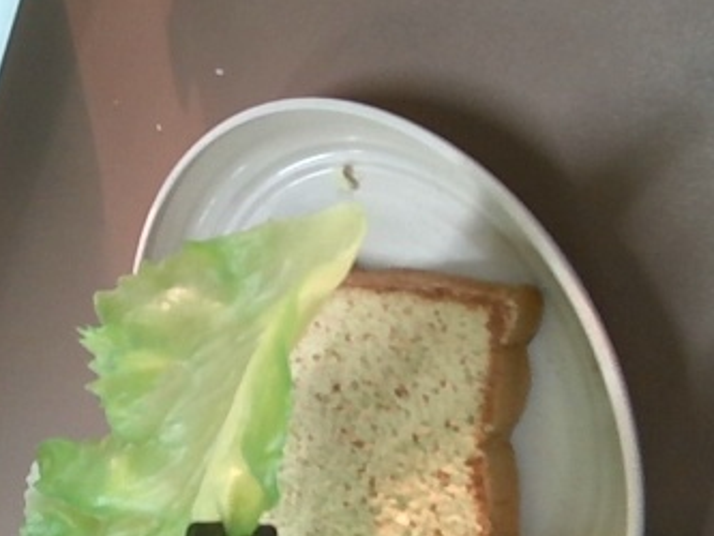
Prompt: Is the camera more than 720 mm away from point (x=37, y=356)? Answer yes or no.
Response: no

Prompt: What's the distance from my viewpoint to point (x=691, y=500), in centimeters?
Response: Maybe 21.1 cm.

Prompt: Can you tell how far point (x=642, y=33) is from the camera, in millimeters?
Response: Around 198 mm.

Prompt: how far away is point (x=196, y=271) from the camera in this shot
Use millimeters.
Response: Somewhere near 174 mm.

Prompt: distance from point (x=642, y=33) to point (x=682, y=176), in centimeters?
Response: Roughly 3.5 cm in a straight line.

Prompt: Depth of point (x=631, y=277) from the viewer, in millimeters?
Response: Point (x=631, y=277) sits about 210 mm away.

